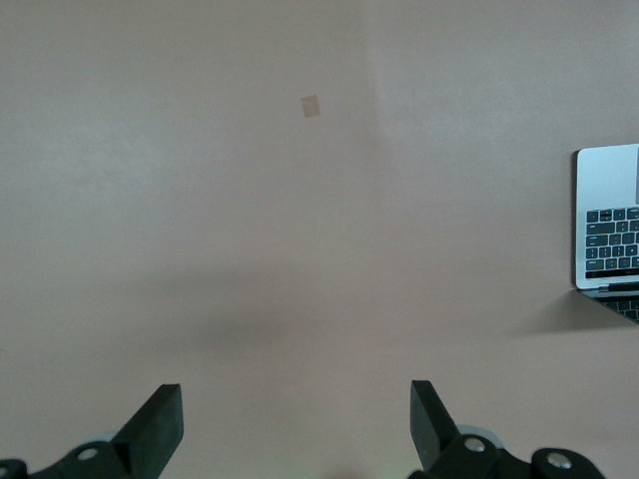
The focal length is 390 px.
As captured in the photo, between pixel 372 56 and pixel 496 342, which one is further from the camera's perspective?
pixel 496 342

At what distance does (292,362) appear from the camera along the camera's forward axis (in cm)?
64.0

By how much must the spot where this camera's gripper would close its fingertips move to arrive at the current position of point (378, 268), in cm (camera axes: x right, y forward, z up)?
(9.8, 44.2, 2.3)

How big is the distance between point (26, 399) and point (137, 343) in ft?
0.788

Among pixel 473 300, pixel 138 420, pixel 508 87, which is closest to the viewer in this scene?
pixel 138 420

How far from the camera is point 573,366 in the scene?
611mm

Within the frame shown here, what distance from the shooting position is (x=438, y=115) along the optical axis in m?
0.565

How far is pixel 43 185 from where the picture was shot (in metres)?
0.620

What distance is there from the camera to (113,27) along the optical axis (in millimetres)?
575

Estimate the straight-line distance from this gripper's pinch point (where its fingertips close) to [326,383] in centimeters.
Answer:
50.8

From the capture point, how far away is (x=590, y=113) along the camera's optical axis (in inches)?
21.69

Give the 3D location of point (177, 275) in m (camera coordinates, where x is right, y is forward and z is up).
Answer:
(-0.237, 0.630, -0.052)

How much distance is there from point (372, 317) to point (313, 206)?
0.662ft

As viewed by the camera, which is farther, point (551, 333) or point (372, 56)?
point (551, 333)

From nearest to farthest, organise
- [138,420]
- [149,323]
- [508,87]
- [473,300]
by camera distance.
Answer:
[138,420], [508,87], [473,300], [149,323]

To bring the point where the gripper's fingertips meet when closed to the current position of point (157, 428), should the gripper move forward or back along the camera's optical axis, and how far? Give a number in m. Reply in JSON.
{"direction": "back", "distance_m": 0.037}

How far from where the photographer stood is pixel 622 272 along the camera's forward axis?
57.9 centimetres

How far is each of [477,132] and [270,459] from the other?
25.09 inches

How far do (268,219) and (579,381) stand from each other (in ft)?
1.839

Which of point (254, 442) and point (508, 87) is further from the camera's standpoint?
point (254, 442)

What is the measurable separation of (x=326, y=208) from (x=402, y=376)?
0.302 m

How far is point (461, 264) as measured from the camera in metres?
0.597

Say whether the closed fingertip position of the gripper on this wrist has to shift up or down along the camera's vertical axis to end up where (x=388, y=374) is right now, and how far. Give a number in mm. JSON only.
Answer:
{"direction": "down", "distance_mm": 152}

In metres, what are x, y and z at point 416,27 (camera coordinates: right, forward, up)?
(0.134, 0.548, 0.309)

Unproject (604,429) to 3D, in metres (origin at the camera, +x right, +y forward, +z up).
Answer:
(0.458, 0.623, -0.302)

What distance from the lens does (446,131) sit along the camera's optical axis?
0.568 m

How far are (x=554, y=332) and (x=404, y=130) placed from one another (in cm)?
39.4
